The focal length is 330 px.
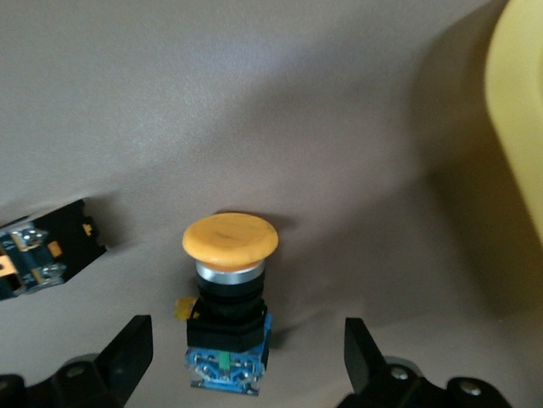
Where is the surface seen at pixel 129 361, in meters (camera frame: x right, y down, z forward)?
(-0.056, 0.061, 0.126)

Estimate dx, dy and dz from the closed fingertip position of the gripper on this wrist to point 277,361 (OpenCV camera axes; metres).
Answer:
(0.013, 0.025, 0.014)

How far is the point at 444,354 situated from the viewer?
16.4cm

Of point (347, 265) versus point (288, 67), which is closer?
point (288, 67)

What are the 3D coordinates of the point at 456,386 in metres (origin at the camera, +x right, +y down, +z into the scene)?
(0.055, 0.054, 0.097)

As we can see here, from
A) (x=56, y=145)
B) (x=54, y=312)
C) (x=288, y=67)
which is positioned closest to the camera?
(x=288, y=67)

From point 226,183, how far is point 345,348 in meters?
0.091

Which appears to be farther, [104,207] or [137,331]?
[104,207]

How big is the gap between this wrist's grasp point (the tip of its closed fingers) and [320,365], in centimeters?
4.6

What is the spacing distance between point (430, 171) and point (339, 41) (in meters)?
0.065

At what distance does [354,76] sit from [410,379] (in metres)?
0.110

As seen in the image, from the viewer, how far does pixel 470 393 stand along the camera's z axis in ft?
0.306

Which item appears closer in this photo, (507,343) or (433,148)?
(433,148)

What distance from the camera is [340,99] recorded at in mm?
134

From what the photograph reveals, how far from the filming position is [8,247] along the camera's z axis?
5.18 inches

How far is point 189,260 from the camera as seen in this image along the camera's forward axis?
0.539 feet

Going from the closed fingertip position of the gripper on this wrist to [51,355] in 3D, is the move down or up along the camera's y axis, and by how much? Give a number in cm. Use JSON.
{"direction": "down", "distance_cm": 2.9}

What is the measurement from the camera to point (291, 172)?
0.146m

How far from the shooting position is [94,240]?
0.159 metres

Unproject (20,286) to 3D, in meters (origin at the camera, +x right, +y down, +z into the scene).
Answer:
(-0.108, 0.035, 0.139)

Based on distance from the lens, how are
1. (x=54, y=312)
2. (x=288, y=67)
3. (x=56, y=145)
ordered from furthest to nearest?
(x=54, y=312) > (x=56, y=145) > (x=288, y=67)

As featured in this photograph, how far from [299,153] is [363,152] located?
27 millimetres

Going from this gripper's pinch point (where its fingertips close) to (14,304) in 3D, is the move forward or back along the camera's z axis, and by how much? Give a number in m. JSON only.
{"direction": "forward", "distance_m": 0.019}

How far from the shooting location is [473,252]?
146 millimetres

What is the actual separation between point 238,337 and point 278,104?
10.0cm

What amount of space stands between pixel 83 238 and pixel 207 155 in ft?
0.229

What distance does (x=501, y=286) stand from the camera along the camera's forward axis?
0.489 ft
